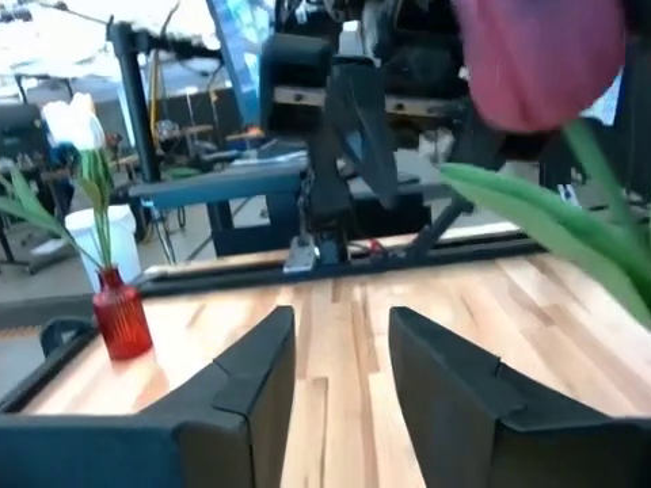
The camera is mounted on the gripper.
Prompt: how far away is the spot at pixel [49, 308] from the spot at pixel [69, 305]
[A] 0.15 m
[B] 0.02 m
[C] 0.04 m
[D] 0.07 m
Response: A

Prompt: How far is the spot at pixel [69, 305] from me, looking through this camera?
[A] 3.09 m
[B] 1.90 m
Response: A

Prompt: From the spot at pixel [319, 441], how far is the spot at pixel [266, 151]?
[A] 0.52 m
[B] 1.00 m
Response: B

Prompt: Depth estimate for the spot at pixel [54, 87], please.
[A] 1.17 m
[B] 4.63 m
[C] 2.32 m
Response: B

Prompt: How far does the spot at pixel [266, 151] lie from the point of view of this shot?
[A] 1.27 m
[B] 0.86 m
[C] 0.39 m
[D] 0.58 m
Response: A

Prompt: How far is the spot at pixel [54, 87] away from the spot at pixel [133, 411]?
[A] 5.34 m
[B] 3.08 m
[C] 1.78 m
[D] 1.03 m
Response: A

